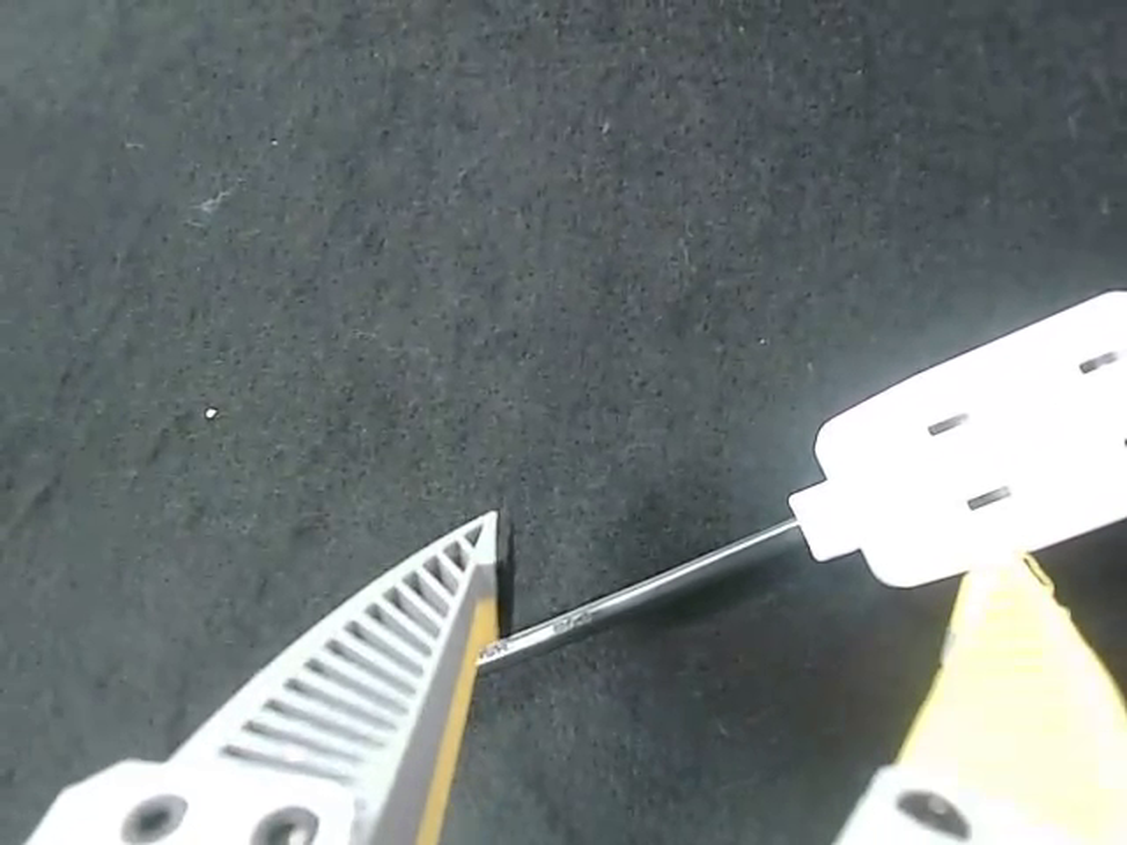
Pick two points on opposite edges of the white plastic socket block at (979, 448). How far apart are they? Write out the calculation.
Real size ≈ 2.9 cm
Endpoints: (943, 365), (1024, 552)
Size in pixels = √((1024 − 943)² + (552 − 365)²) = 204 px
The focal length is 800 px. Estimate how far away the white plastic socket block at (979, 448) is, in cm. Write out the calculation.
Distance from the camera = focal length × real size / size in pixels = 800 × 2.9 / 204 = 11.4 cm
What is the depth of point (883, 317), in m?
0.14
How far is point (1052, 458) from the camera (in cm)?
11.2
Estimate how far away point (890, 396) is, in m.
0.13
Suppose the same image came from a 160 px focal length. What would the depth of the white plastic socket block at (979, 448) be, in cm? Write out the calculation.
Distance from the camera = focal length × real size / size in pixels = 160 × 2.9 / 204 = 2.3 cm
